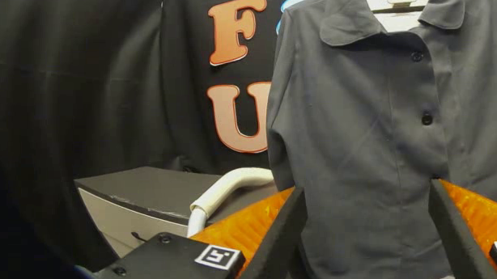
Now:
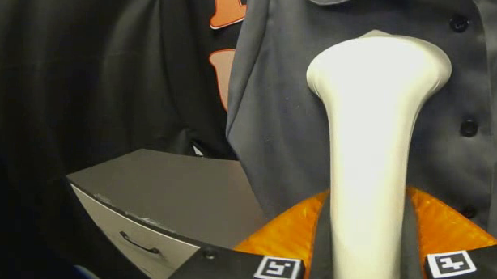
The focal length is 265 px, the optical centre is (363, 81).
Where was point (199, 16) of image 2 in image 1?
[197, 53]
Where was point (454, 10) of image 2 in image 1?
[414, 48]
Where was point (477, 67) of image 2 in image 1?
[428, 82]
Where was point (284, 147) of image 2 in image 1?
[308, 136]
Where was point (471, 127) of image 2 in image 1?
[428, 119]
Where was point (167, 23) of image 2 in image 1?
[167, 56]
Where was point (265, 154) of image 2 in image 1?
[296, 138]
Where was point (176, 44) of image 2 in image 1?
[175, 76]
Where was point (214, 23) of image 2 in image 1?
[213, 60]
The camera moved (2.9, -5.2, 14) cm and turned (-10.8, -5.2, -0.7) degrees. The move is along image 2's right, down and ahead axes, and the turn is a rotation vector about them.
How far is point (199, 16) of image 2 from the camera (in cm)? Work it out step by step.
In image 1: (197, 53)
Lens distortion: too large to triangulate
Depth by eye ≈ 98.5 cm
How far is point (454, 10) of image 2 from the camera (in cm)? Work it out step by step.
In image 1: (414, 48)
Lens distortion: too large to triangulate
Depth by eye ≈ 20.8 cm
